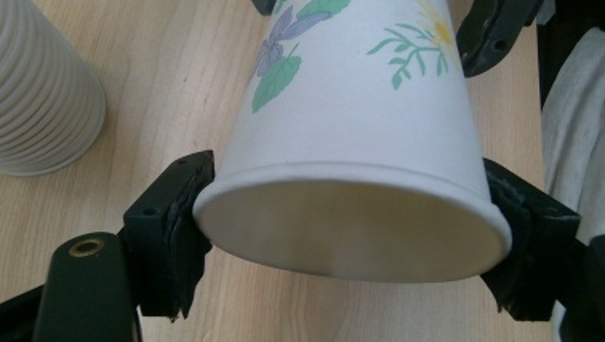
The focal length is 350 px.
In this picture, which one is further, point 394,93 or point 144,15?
point 144,15

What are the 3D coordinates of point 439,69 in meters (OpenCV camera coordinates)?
(0.028, -0.021, 0.072)

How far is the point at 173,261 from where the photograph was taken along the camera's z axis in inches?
2.84

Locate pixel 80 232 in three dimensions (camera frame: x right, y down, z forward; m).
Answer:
(-0.112, 0.031, 0.172)

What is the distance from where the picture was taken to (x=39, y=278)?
0.165m

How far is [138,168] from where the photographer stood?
0.602 feet

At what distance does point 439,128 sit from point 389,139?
0.041 feet

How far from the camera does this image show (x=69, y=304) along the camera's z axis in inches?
2.11

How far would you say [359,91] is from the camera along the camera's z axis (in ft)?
0.205

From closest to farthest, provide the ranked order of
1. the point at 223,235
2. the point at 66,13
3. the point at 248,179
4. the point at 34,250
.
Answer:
1. the point at 248,179
2. the point at 223,235
3. the point at 34,250
4. the point at 66,13

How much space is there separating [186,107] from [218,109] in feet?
0.059

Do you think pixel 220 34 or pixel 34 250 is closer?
pixel 34 250

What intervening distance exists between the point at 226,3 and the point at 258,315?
18.3 cm

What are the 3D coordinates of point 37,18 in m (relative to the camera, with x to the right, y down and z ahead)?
(-0.103, -0.060, 0.132)

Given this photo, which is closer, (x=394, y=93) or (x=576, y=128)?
(x=394, y=93)

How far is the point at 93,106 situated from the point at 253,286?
0.407 ft

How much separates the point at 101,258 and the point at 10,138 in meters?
0.114

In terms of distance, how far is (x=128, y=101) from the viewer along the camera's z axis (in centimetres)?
19.1

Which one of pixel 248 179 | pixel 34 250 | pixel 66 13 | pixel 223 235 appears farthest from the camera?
pixel 66 13

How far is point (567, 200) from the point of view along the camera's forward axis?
20.5cm

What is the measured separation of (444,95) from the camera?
2.73 inches

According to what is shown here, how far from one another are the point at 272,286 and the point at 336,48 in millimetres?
140

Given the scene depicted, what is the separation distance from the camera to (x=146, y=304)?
0.246ft
